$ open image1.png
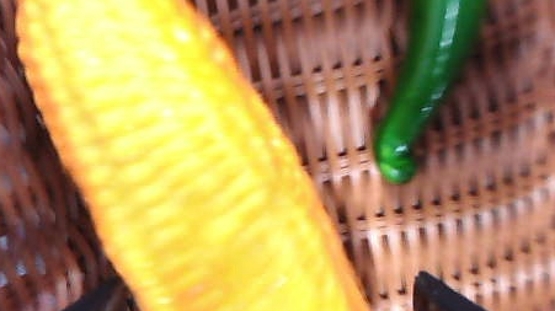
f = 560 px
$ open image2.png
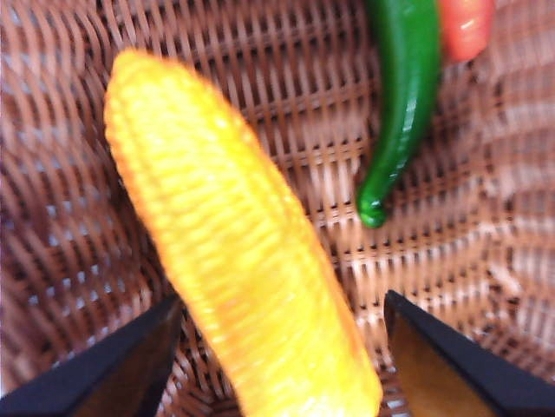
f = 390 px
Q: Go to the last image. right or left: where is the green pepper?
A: Right.
